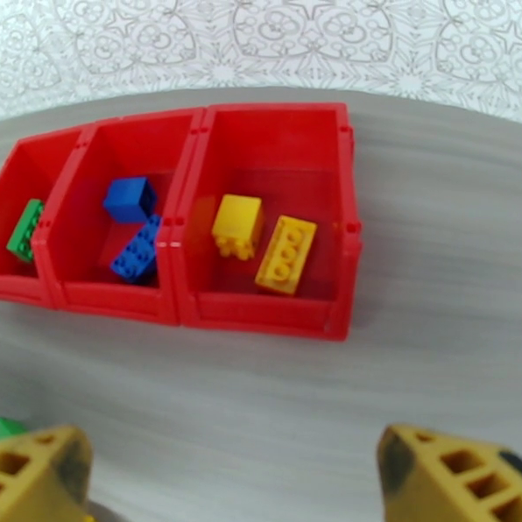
If the yellow lego located at column 280, row 269 and the blue studded plastic brick located at column 135, row 264 were packed into a tray keeping their left-to-right order from the photo, which end would the yellow lego located at column 280, row 269 go in, left or right? right
If the robot kept only the right half of the image, would the blue studded plastic brick located at column 135, row 264 still be visible? no
